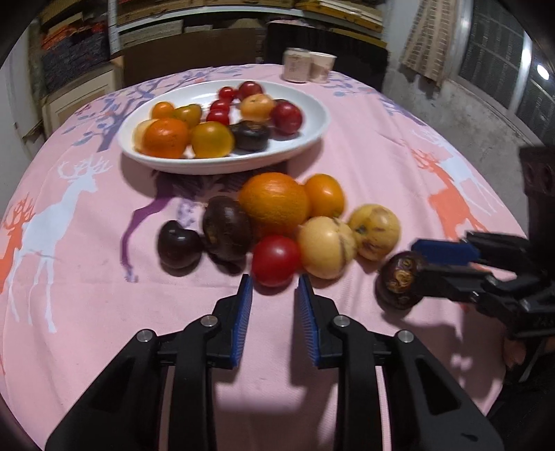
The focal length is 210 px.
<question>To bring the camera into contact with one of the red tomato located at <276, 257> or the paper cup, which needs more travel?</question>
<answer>the paper cup</answer>
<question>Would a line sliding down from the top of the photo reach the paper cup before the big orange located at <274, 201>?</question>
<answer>yes</answer>
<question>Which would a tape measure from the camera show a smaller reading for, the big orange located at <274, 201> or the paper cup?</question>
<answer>the big orange</answer>
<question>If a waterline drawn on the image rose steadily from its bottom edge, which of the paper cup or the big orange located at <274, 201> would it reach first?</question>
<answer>the big orange</answer>
